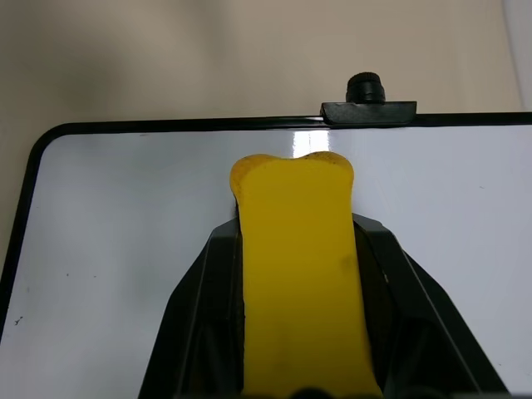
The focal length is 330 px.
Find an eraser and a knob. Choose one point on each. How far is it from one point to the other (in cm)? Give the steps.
Eraser: at (299, 283), depth ≈ 7.7 cm
Knob: at (366, 86), depth ≈ 11.6 cm
Gap in the image plane ≈ 6.6 cm
Depth gap = 11.6 - 7.7 = 3.9 cm
Distance = sqrt(gap in the image plane^2 + depth gap^2) = sqrt(6.6^2 + 3.9^2) = 7.7 cm
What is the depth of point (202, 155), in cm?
11.6
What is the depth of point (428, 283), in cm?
6.8
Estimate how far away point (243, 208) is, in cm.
8.5
